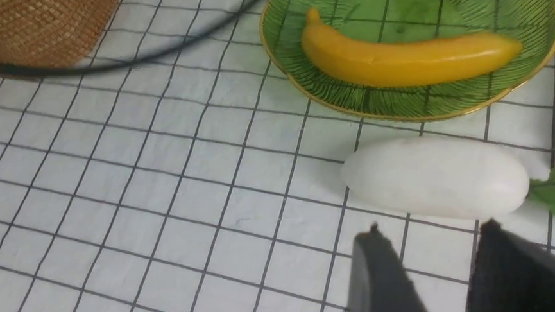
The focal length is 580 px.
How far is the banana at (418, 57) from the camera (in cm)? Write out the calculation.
Real span ~ 16.1 cm
Opposite edges: (302, 41), (498, 69)
Span in the image = sqrt((498 - 302)**2 + (69 - 41)**2) = 198 px
Depth = focal length * real span / span in the image = 580 * 16.1 / 198 = 47.2 cm
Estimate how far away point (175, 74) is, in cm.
58.1
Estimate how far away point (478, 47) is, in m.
0.47
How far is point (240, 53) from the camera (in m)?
0.57
